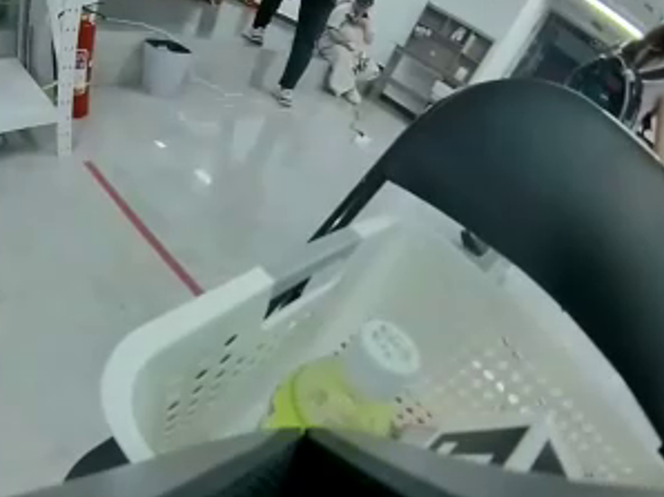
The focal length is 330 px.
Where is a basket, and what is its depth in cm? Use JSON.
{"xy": [506, 359], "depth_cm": 24.3}
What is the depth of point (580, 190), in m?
0.256
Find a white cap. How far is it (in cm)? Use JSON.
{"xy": [379, 359], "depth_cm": 12.6}
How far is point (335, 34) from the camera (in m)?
2.757
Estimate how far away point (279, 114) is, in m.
2.061
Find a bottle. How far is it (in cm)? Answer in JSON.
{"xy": [339, 391], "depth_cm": 14.2}
